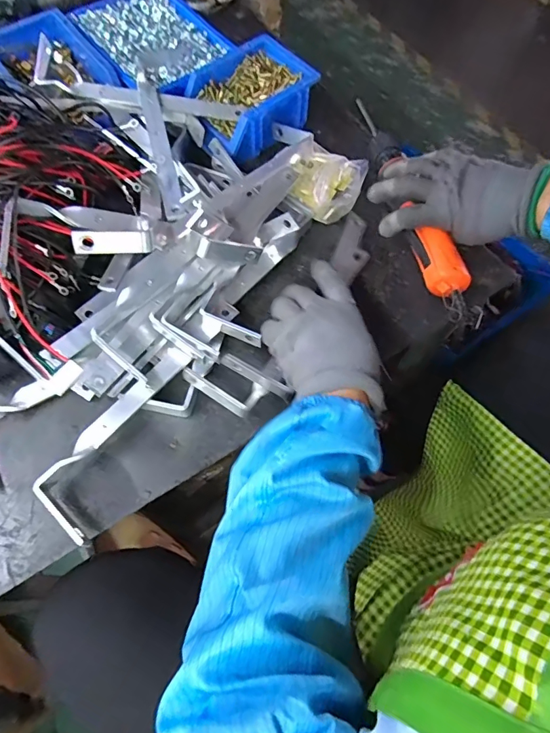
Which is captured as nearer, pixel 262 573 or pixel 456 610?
pixel 456 610

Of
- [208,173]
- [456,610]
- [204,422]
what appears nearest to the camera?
[456,610]

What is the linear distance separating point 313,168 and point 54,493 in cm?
45.4

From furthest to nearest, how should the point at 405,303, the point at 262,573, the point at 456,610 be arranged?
the point at 405,303 → the point at 262,573 → the point at 456,610

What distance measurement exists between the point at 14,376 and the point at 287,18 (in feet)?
6.340

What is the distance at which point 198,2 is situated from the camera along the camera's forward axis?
694 mm

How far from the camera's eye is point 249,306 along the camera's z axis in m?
0.497

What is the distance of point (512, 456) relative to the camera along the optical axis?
48.8 centimetres

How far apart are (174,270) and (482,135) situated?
1692 millimetres

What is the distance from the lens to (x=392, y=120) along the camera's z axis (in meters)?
1.759

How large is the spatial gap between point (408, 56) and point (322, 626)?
231.2 cm

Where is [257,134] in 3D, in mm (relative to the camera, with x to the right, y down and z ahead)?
(-21, -280, 544)

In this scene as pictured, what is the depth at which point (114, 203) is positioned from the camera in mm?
491

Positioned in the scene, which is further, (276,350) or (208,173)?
(208,173)

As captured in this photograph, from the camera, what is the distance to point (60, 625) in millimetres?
361

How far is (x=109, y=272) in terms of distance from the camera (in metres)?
0.479

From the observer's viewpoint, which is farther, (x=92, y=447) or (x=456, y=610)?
(x=92, y=447)

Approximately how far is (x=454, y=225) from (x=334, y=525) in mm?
343

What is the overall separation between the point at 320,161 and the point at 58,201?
299 mm

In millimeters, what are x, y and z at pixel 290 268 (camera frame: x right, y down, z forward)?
(17, -112, 518)

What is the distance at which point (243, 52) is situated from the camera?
0.568 metres

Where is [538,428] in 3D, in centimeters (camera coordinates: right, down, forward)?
(29.0, 6.8, 50.3)

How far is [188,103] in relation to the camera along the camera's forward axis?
0.532 m
